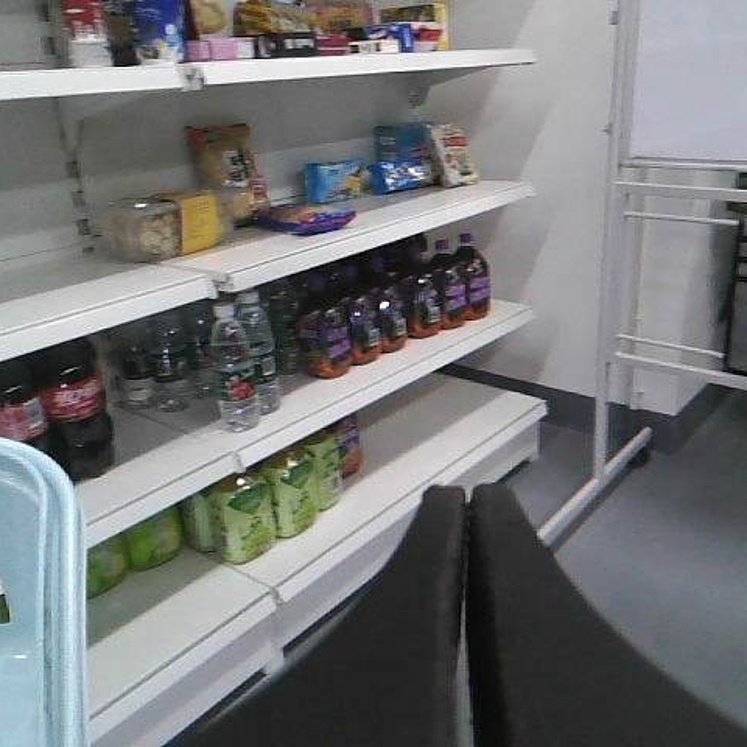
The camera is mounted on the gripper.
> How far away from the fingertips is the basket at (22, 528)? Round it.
I'd put it at 12 inches.
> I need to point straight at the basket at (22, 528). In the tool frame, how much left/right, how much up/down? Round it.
Shift 8 inches left and 5 inches down.
